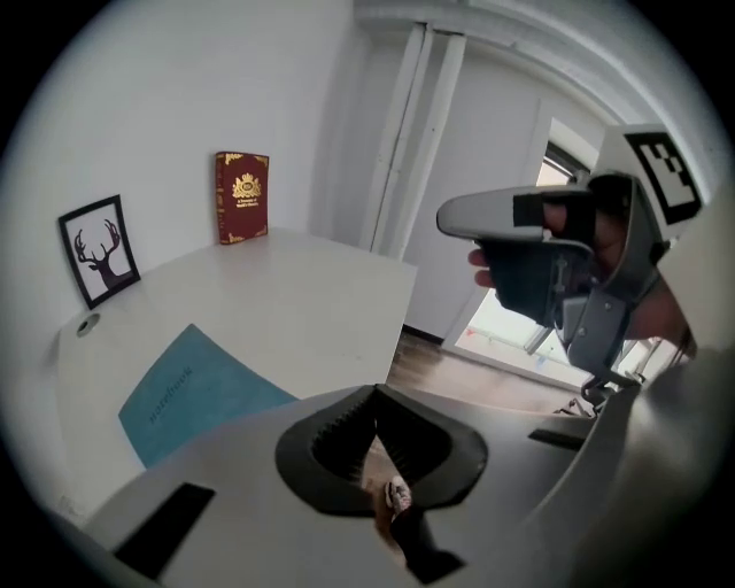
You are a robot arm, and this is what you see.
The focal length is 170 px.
Determine whether point column 318, row 379 or the upright red hardback book is closer to the camera. Answer: point column 318, row 379
Depth to point column 416, row 206, please. In metres, please. No need to be exact. Answer: 0.78 meters
Checking: how far is point column 354, row 219 from my camera right now (metres)? No need to be exact. Answer: 1.02 meters
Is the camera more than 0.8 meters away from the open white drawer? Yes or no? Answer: can't see any open white drawer
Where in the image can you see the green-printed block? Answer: green-printed block not found
